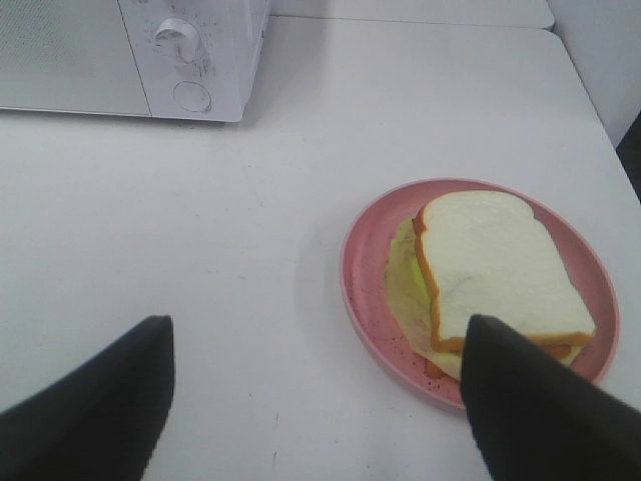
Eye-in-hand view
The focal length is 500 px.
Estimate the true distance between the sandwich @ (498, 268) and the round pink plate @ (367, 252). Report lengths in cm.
10.8 cm
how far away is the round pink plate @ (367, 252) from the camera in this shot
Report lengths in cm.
42.3 cm
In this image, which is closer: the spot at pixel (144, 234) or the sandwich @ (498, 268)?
the sandwich @ (498, 268)
